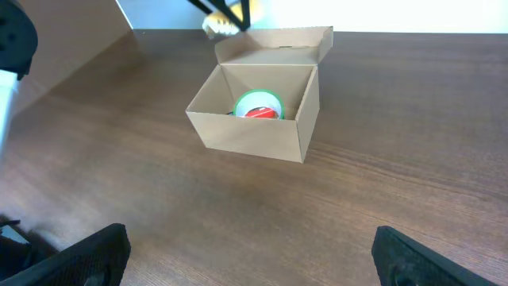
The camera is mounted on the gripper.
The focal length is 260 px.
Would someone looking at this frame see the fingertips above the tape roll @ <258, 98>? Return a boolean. False
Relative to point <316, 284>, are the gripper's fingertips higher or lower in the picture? Higher
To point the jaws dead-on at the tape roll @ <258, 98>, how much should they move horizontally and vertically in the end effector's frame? 0.009 meters right, 0.052 meters down
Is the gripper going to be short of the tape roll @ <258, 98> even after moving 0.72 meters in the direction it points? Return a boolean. False
